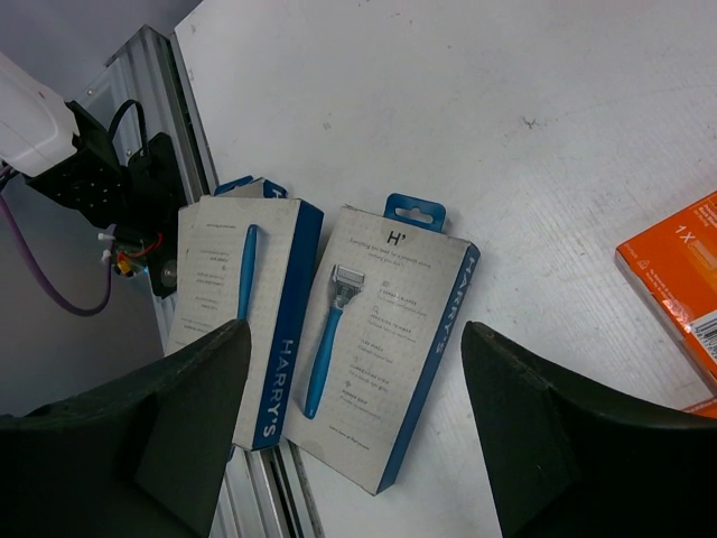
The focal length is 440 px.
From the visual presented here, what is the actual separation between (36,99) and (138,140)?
0.722ft

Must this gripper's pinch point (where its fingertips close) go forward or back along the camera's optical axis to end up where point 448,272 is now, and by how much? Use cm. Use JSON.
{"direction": "forward", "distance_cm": 15.7}

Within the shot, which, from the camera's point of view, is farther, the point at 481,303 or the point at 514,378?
the point at 481,303

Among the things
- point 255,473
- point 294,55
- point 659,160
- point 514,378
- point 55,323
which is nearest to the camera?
point 514,378

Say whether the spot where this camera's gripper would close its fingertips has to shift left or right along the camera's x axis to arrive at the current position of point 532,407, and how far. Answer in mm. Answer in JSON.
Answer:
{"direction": "right", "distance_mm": 38}

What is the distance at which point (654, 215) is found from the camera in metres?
0.286

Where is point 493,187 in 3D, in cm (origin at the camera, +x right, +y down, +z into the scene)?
(10.6, -6.2, 33.9)

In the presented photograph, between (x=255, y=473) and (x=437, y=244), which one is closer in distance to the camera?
(x=437, y=244)

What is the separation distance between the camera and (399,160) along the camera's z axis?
0.382 metres

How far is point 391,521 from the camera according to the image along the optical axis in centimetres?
32.5

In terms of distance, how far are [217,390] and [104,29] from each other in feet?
2.206

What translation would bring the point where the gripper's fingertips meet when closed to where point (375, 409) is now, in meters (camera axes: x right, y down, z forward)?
(0.017, 0.082, 0.162)

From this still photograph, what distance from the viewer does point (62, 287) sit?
583 mm

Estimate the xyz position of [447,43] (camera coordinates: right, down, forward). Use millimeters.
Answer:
(80, -196, 383)

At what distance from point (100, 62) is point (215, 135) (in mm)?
290

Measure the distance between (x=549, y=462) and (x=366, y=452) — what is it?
0.250m

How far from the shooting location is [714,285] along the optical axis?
0.246 m

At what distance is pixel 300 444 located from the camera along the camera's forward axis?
33.4 cm

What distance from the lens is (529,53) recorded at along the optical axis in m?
0.347

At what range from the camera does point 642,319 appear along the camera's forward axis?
0.278m

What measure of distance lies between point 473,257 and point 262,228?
0.530 feet

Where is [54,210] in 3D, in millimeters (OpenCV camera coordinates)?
(-436, -83, 631)

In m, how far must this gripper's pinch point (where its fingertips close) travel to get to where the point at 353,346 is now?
0.183

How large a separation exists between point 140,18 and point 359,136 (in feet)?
1.372

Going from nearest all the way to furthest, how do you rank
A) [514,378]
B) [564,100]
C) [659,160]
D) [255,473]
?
1. [514,378]
2. [659,160]
3. [564,100]
4. [255,473]

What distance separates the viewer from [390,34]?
413 millimetres

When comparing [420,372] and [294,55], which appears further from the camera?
[294,55]
